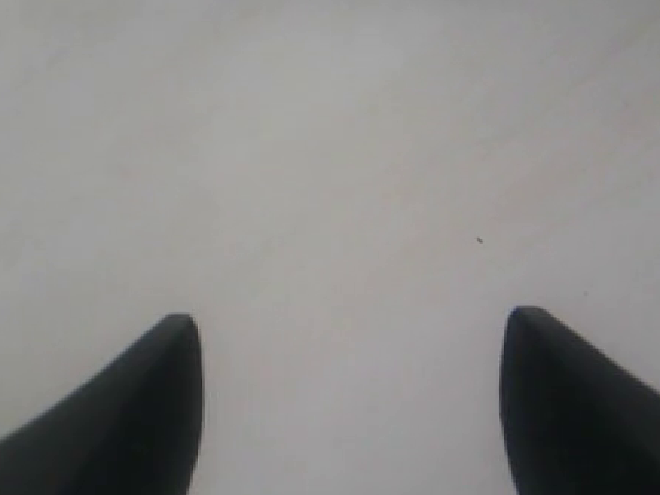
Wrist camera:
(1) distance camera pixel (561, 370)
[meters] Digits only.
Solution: 0.095
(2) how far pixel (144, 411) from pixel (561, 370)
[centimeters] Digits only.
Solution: 5.3
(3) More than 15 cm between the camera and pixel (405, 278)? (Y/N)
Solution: Y
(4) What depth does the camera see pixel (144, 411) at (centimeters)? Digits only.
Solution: 9.2
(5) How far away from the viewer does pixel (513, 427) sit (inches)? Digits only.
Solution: 4.6
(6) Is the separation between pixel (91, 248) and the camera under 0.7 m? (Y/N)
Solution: Y
